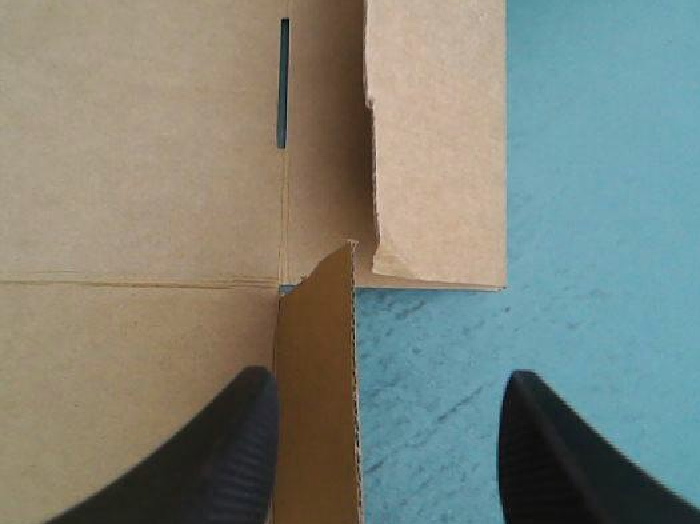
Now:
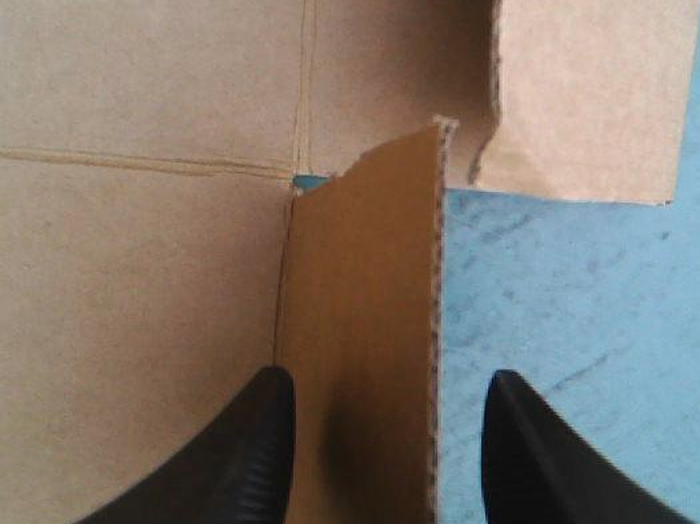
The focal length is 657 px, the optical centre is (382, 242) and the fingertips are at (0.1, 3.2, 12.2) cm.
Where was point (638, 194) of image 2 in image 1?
[472, 279]
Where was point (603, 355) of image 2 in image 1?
[479, 387]
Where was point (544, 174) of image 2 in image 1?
[408, 266]
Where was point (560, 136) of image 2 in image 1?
[415, 248]
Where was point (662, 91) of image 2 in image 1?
[481, 224]
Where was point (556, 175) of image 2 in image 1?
[415, 267]
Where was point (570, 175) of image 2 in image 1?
[424, 267]
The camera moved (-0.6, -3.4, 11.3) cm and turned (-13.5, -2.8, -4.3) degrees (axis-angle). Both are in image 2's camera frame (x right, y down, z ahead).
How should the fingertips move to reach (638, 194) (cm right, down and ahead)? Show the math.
Same point in image 1: (472, 279)
Lens distortion: small
Corrected for the turn = (472, 279) rotated by (13.5, 2.8, 4.3) degrees = (509, 131)
Disparity in x = 509 − 638 = -129 px
Pixels from centre = 509 − 382 = 127 px
Depth = (focal length × move right − pixels from centre × move ahead) ÷ disparity = (657 × (-0.6) − 127 × 11.3) ÷ (-129) = (-394.2 − 1435.1) ÷ (-129) = -1829.3 ÷ (-129) = 14.2 cm
Right of the camera = (x − centre x) × depth ÷ focal length = (638 − 382) × 14.2 ÷ 657 = 5.5 cm
Down from the camera = (y − centre y) × depth ÷ focal length = (194 − 242) × 14.2 ÷ 657 = -1.0 cm
From the fingertips = (right, down, depth) − fingertips = (5.5, -1.0, 14.2) − (0.1, 3.2, 12.2) = (5.4, -4.2, 2.0) cm
Between the fingers? no
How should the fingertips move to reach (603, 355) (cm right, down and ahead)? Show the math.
Same point in image 1: (479, 387)
Lens distortion: small
Corrected for the turn = (479, 387) rotated by (13.5, 2.8, 4.3) degrees = (504, 238)
Disparity in y = 238 − 355 = -117 px
Pixels from centre = 238 − 242 = -4 px
Depth = (focal length × move down − pixels from centre × move ahead) ÷ disparity = (657 × (-3.4) − (-4) × 11.3) ÷ (-117) = (-2233.8 − (-45.2)) ÷ (-117) = -2188.6 ÷ (-117) = 18.7 cm
Right of the camera = (x − centre x) × depth ÷ focal length = (603 − 382) × 18.7 ÷ 657 = 6.3 cm
Down from the camera = (y − centre y) × depth ÷ focal length = (355 − 242) × 18.7 ÷ 657 = 3.2 cm
From the fingertips = (right, down, depth) − fingertips = (6.3, 3.2, 18.7) − (0.1, 3.2, 12.2) = (6.2, 0.0, 6.5) cm
Between the fingers? no
